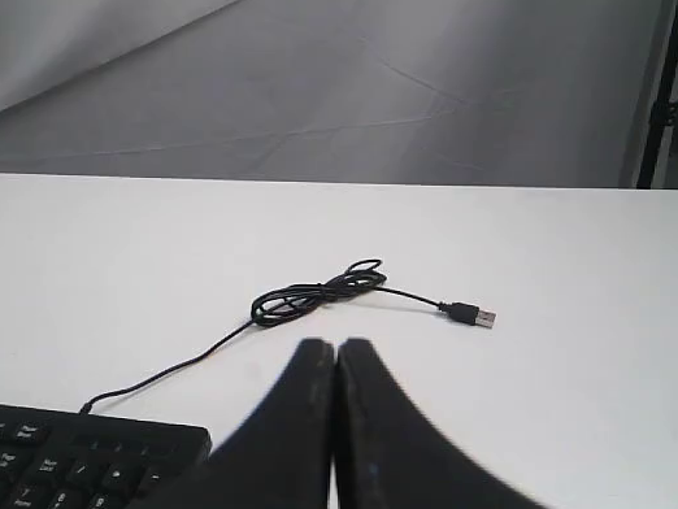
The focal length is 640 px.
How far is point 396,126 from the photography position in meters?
1.15

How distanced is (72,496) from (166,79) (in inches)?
36.27

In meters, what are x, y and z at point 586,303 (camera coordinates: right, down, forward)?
(0.190, 0.037, 0.500)

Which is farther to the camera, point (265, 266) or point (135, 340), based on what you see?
point (265, 266)

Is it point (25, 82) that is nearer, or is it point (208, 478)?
point (208, 478)

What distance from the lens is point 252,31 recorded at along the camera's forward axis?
1.07m

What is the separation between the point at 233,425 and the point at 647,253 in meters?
0.39

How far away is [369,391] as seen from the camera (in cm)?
9.4

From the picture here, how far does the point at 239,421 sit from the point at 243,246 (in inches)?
8.90

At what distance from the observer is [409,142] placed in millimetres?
1157

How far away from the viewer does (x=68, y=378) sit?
1.411 feet

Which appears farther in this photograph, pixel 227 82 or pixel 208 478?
pixel 227 82

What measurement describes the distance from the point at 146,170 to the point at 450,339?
89.6 centimetres

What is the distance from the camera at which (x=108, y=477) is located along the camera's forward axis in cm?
32.8

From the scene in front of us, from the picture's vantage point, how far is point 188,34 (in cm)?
107.6

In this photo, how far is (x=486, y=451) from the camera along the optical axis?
1.222 ft

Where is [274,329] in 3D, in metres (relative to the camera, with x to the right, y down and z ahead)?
(-0.048, 0.055, 0.476)
